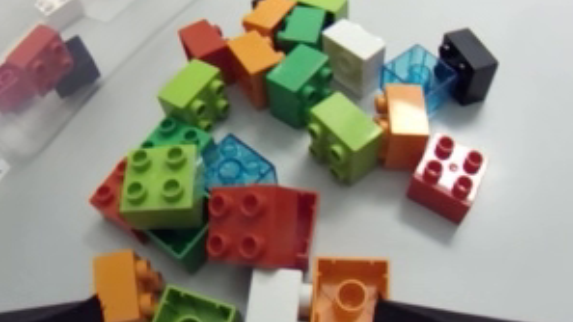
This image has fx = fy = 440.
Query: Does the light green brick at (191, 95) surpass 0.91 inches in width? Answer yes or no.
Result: Yes
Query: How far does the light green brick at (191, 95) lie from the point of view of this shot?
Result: 8.6 inches
